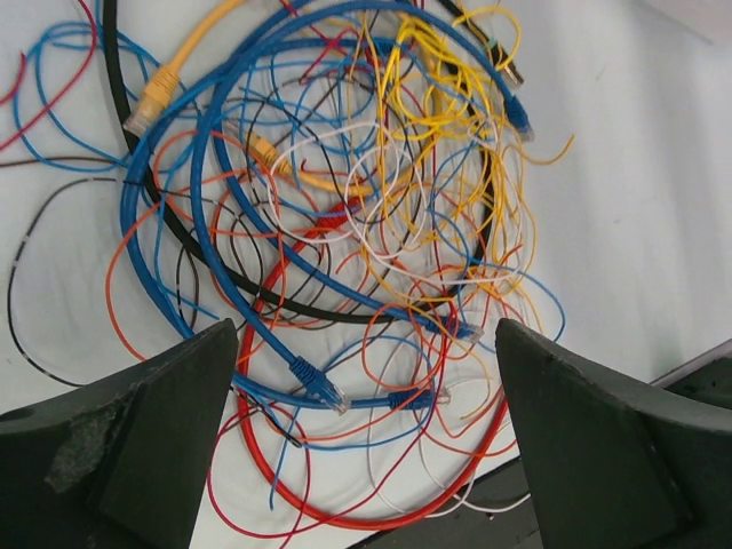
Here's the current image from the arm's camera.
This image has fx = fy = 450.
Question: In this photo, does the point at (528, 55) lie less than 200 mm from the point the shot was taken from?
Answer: no

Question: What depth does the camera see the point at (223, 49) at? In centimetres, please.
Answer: That's 26.5 cm.

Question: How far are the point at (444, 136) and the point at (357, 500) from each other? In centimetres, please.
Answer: roughly 26.4 cm

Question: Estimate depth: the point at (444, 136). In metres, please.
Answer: Roughly 0.332 m.

